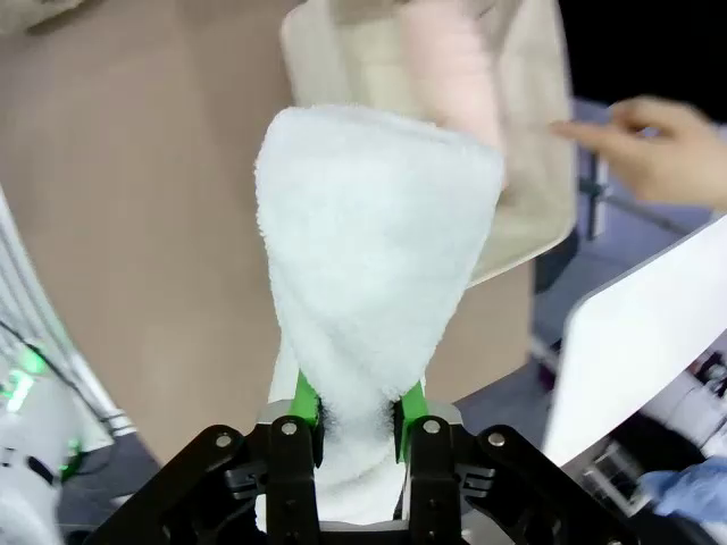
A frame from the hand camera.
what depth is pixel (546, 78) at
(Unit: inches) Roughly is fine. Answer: Around 13 in
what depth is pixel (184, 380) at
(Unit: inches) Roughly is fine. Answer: Around 17 in
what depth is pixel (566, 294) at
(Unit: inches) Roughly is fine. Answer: Around 69 in
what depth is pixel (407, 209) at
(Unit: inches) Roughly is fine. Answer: Around 4 in
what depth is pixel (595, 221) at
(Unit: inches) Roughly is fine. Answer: Around 63 in
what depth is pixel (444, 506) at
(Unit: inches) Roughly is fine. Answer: Around 3 in
